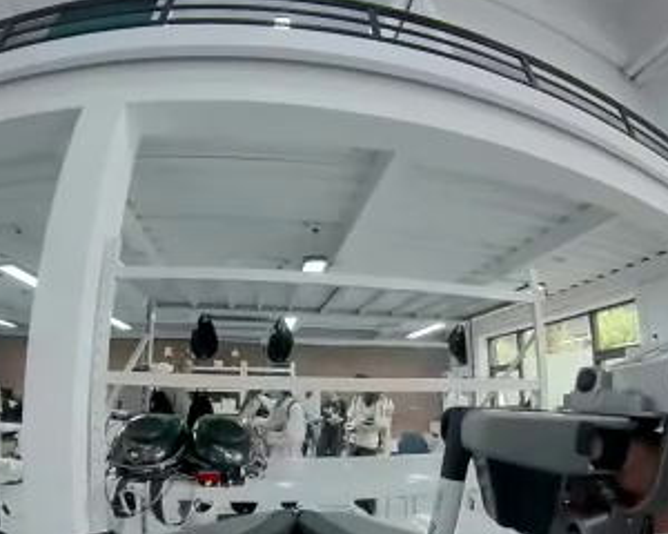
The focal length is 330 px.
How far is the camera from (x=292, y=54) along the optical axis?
5.175 ft

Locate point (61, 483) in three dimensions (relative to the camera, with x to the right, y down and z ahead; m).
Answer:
(-0.949, 0.719, 0.776)

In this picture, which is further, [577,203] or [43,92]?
[577,203]

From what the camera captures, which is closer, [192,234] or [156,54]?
[156,54]

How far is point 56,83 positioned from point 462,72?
2.104 meters

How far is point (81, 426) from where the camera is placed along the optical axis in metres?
0.915

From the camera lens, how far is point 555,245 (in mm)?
3073

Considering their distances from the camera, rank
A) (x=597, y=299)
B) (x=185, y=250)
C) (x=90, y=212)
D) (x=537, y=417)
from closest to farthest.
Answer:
(x=537, y=417), (x=90, y=212), (x=185, y=250), (x=597, y=299)

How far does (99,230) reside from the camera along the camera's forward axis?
116.8 cm

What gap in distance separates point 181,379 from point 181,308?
2.552 ft

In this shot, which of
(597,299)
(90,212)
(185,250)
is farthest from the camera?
(597,299)

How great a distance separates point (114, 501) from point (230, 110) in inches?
67.53

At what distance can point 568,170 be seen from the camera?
6.275 ft

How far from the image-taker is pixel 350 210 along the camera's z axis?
2819 mm

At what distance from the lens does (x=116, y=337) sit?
4024 millimetres

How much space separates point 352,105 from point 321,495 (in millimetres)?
1710

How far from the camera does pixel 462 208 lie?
2871 millimetres

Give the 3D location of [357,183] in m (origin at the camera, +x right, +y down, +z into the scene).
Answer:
(0.176, -0.620, 2.541)

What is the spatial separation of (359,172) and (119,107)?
1.570 metres

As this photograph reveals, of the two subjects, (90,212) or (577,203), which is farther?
(577,203)

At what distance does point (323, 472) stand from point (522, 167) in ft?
6.592

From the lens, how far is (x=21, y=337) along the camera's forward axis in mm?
3931

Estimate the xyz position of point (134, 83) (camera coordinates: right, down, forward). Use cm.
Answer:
(-91.3, -93.1, 141.5)
